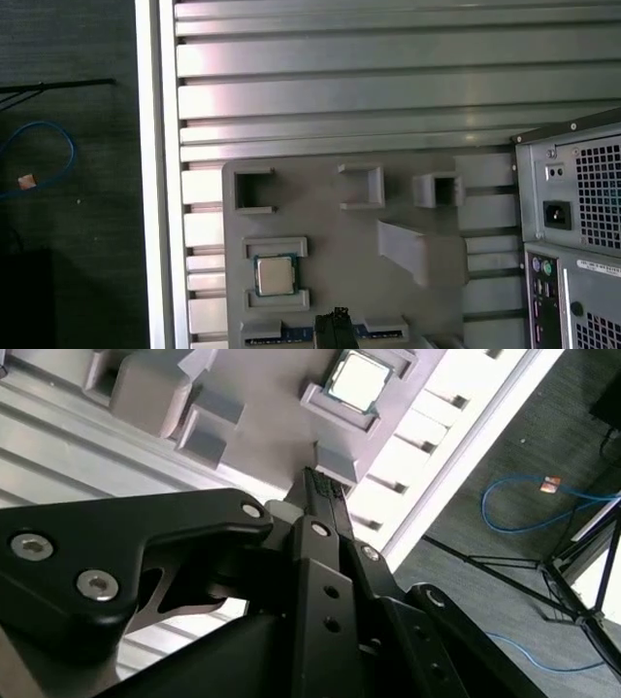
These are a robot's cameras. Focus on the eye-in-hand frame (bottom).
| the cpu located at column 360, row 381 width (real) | 1.4 inches |
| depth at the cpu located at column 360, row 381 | 12.3 inches |
